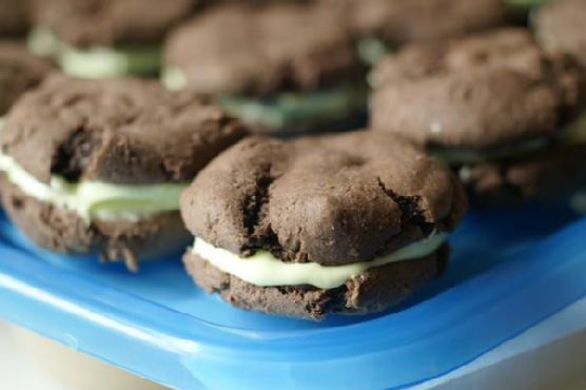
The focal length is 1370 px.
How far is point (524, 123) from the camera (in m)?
0.322
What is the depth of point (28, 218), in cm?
32.0
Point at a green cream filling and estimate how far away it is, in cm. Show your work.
Position in the image: (304, 271)
Endpoints: (194, 254), (445, 239)
Apparent span = sqrt((445 - 194)^2 + (254 - 239)^2) = 251 px
Real span: about 5.2 cm
Distance from the camera = focal length * real span / apparent span = 1370 * 5.2 / 251 = 28.4 cm
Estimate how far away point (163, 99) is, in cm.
33.1
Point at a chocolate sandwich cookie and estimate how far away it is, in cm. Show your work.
Position in the image: (320, 223)
Endpoints: (192, 232), (464, 211)
Apparent span = sqrt((464 - 192)^2 + (232 - 211)^2) = 273 px
Real span: about 5.7 cm
Distance from the camera = focal length * real span / apparent span = 1370 * 5.7 / 273 = 28.6 cm
